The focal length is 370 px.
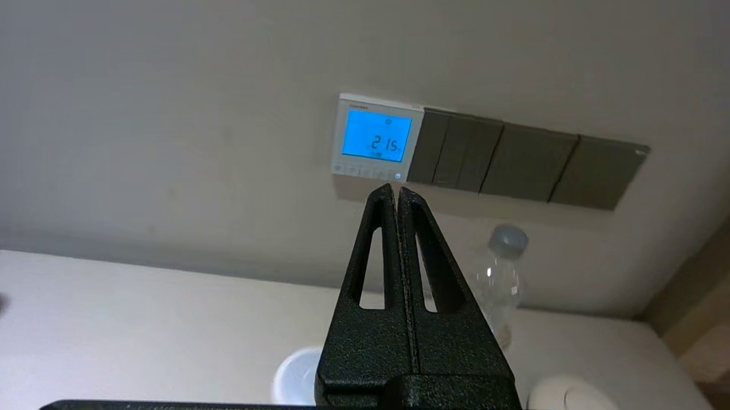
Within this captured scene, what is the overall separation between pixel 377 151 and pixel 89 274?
38.0 centimetres

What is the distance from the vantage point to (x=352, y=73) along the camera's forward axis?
367 mm

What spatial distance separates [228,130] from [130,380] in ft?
0.891

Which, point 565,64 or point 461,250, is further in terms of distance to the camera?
point 461,250

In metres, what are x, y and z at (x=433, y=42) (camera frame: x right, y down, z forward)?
(0.064, -0.159, 0.350)

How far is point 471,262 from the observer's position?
50.7cm

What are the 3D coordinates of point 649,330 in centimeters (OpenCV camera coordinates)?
(41.4, 17.6, 53.6)

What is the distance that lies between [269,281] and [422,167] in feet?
0.809

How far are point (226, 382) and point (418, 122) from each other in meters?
0.330

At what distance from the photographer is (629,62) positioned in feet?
1.168

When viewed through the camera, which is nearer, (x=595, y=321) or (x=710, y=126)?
(x=710, y=126)

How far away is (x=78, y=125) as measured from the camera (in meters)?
0.398

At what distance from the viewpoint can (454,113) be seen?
38.1 centimetres

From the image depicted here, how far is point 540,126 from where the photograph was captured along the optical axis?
393 millimetres

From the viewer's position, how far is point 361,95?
0.377m

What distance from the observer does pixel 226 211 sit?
463mm

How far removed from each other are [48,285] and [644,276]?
770mm

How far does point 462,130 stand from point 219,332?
1.140ft

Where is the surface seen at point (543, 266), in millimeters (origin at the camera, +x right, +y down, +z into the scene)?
(246, 78, 511)

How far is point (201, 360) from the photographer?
1.280 feet

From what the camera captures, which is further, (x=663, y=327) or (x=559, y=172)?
(x=663, y=327)
